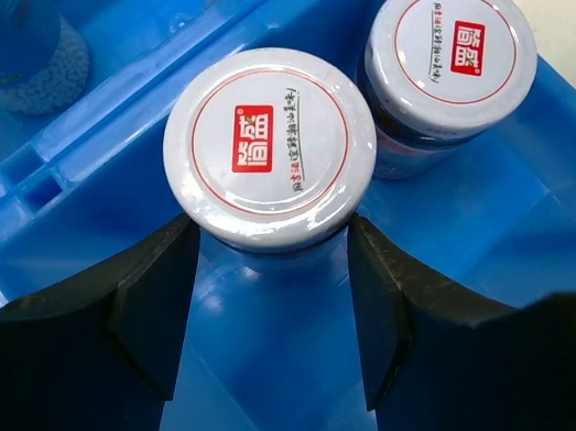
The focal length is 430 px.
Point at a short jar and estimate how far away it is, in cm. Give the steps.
Location: (269, 144)
Opposite edges: (190, 82), (351, 215)
Size in the image = sqrt((351 - 190)**2 + (215 - 82)**2) = 209 px
Physical size ~ 5.5 cm
Distance from the camera = focal length * physical size / size in the image = 430 * 5.5 / 209 = 11.3 cm
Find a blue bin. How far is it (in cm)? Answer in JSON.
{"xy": [561, 185], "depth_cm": 24.0}
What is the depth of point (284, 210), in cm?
10.4
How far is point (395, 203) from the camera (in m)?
0.24
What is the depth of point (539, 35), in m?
0.27
